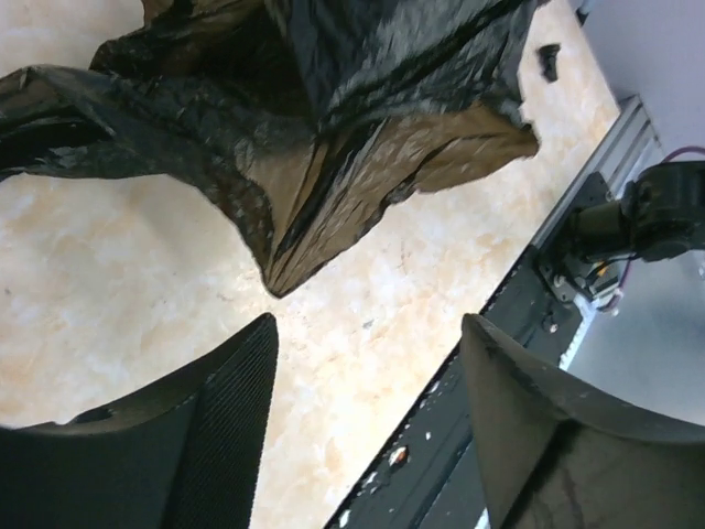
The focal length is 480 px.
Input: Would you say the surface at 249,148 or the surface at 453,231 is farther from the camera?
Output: surface at 453,231
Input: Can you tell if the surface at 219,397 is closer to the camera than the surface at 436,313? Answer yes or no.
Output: Yes.
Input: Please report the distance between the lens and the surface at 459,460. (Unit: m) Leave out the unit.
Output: 0.405
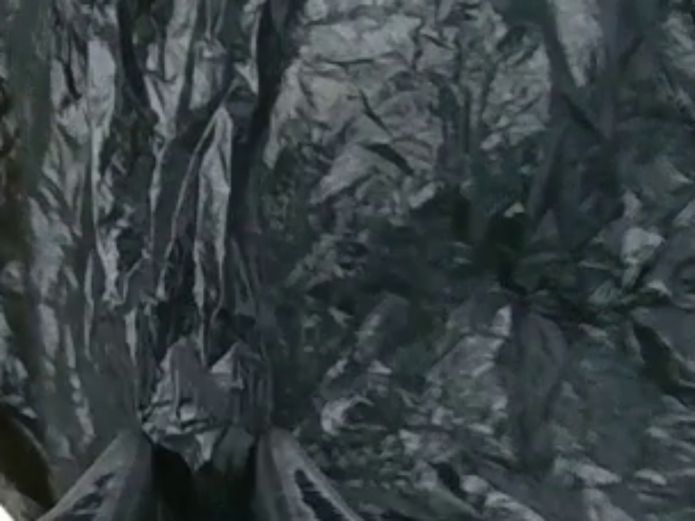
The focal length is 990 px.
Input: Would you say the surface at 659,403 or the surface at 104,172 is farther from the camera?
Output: surface at 659,403
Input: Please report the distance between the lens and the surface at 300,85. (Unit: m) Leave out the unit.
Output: 0.156
